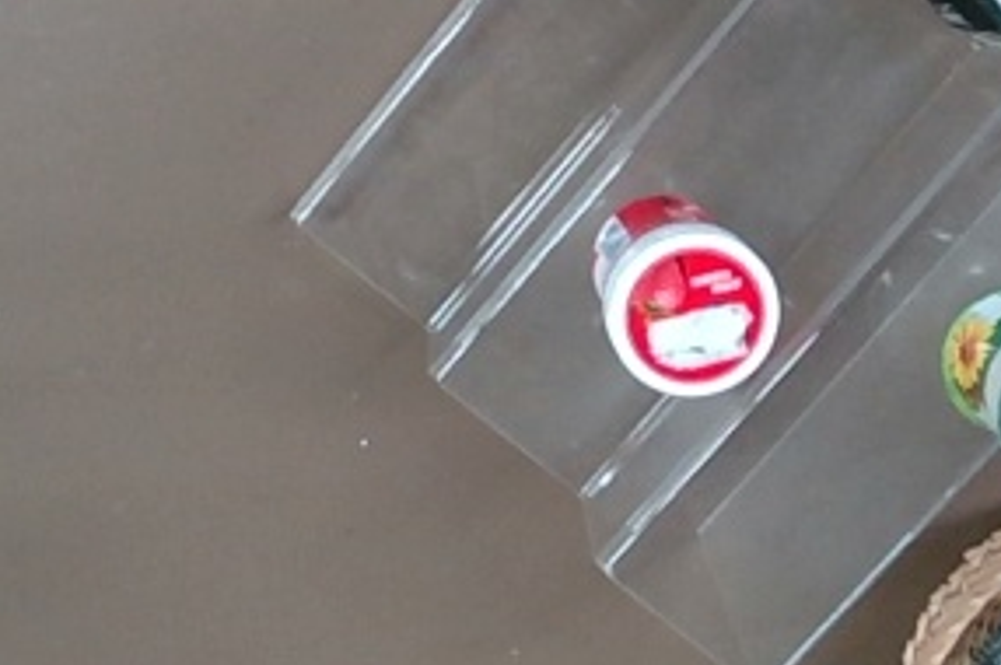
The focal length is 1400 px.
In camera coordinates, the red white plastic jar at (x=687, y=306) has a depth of 399 millimetres.
